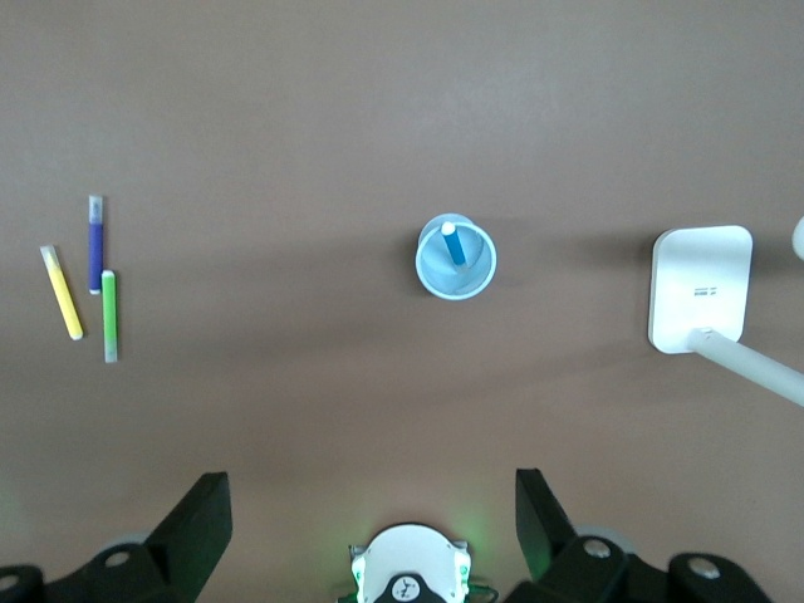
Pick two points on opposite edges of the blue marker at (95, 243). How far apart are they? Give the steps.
Physical size ≈ 13.1 cm
Edge pixels: (95, 196), (95, 294)
Apparent size = 294 − 196 = 98 px
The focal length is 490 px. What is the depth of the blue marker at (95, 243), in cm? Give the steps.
Depth = focal length × physical size ÷ apparent size = 490 × 13.1 ÷ 98 = 65.5 cm
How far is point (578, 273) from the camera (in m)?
0.642
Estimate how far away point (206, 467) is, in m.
0.736
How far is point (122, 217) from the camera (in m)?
0.636
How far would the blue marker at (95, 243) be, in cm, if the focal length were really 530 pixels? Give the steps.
Depth = focal length × physical size ÷ apparent size = 530 × 13.1 ÷ 98 = 70.8 cm
